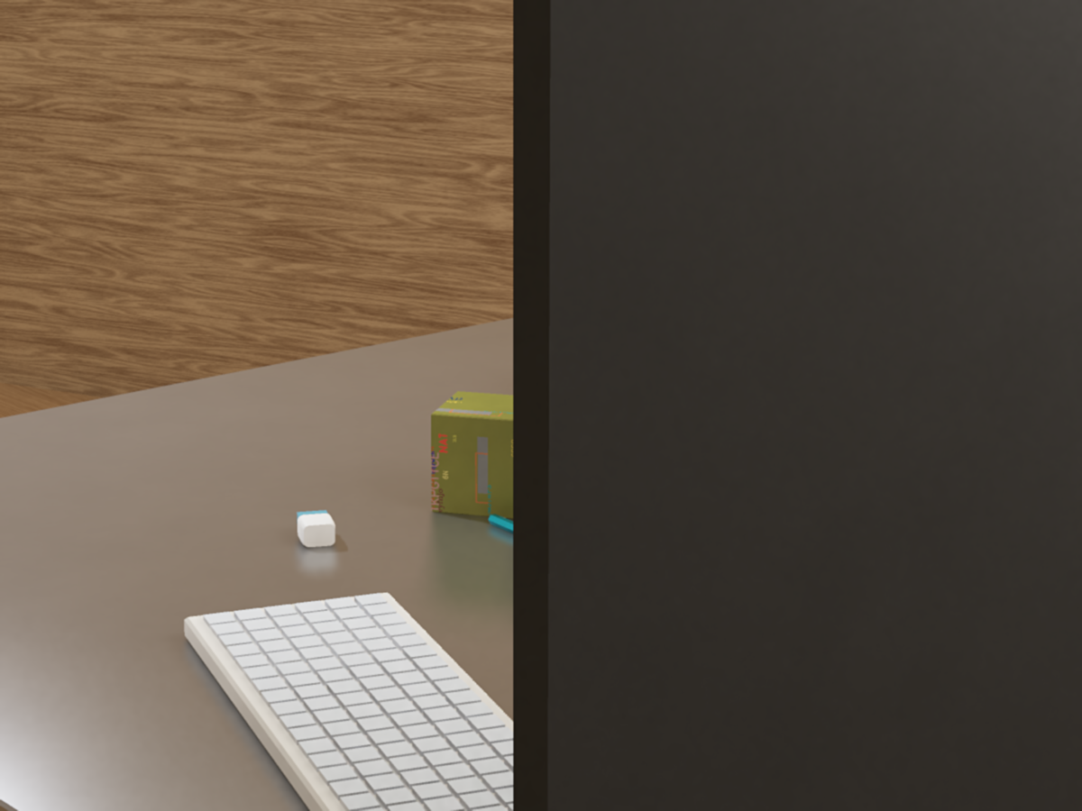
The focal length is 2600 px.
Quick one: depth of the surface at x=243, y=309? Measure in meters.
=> 4.94
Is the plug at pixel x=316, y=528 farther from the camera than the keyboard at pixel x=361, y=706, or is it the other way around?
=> plug
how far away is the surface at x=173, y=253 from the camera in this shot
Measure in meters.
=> 4.99
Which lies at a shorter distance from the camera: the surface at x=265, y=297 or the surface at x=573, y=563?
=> surface at x=573, y=563
